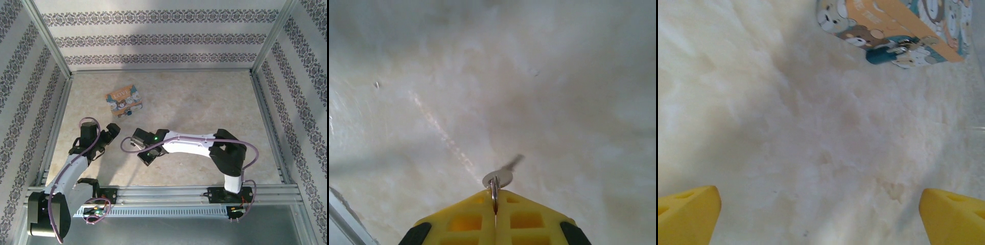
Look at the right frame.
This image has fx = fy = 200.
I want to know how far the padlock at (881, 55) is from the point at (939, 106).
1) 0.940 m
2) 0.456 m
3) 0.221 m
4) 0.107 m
3) 0.221 m
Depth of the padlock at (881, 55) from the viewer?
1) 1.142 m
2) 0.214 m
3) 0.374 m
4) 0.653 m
2) 0.214 m
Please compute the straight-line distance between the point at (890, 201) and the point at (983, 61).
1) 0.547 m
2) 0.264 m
1) 0.547 m
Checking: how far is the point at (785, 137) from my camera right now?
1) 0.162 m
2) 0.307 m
1) 0.162 m
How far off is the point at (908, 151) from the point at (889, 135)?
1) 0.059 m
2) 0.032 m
1) 0.059 m
